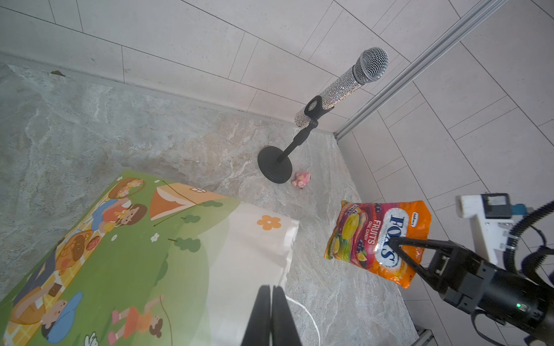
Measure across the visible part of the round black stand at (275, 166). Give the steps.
Actual span ≈ 11.2 cm
Endpoints: (262, 149), (287, 180)
Span in pixels = √((287 - 262)² + (180 - 149)²) = 40 px
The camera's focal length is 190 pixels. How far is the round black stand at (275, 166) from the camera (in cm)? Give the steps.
Distance from the camera = focal length · actual span / span in pixels = 190 · 11.2 / 40 = 53.2 cm
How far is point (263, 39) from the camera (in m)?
0.467
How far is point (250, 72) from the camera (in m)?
0.534
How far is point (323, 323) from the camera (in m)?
0.440
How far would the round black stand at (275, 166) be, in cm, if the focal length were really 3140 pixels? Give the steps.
Distance from the camera = focal length · actual span / span in pixels = 3140 · 11.2 / 40 = 879.2 cm
